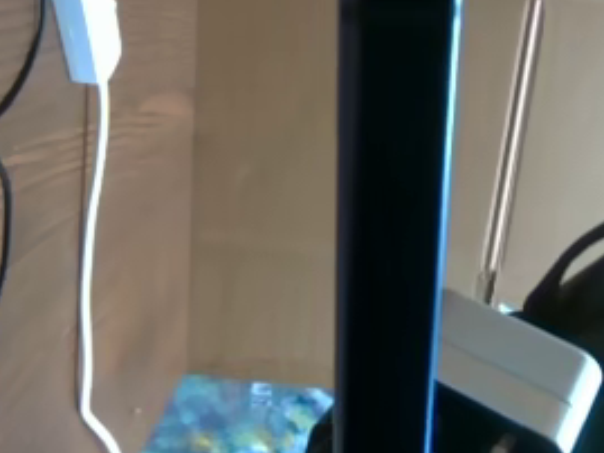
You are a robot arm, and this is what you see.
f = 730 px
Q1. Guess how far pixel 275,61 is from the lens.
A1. 98 centimetres

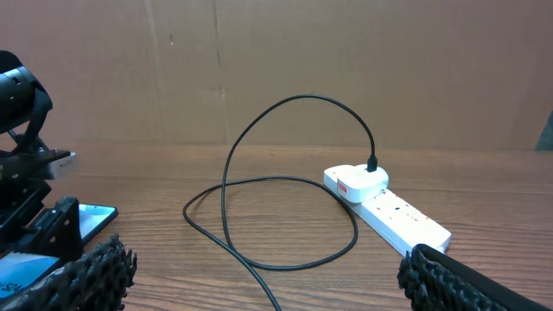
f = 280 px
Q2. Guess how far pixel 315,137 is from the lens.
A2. 62 centimetres

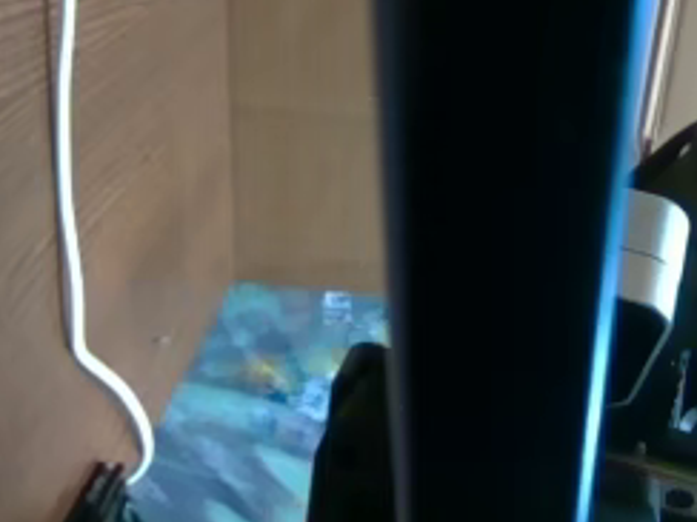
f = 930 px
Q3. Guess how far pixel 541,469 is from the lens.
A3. 5 centimetres

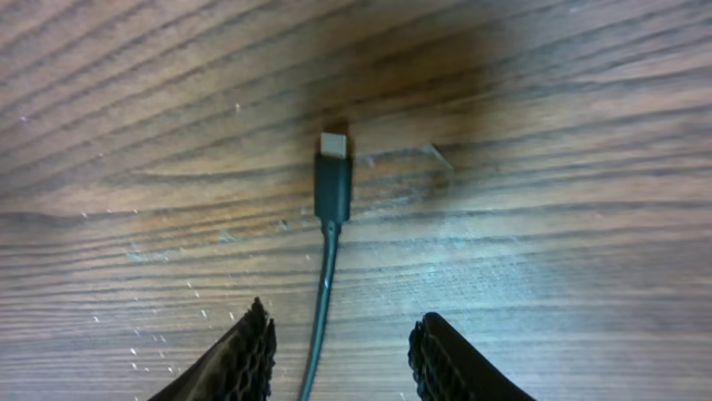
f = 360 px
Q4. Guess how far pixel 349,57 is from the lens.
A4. 10 centimetres

